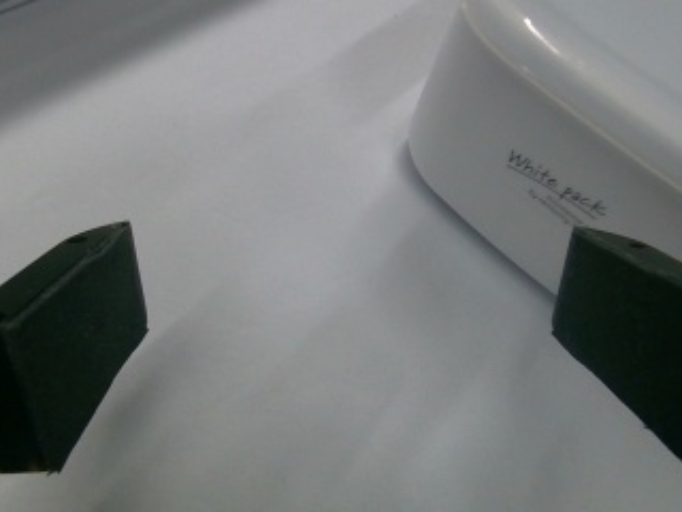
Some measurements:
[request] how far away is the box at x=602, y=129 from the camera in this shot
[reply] 98 mm or so.
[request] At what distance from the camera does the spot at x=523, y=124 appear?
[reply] The spot at x=523, y=124 sits about 111 mm away.
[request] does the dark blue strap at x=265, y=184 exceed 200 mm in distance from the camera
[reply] I don't see any dark blue strap in this image.
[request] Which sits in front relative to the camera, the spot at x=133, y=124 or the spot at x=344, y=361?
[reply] I'd say the spot at x=344, y=361.
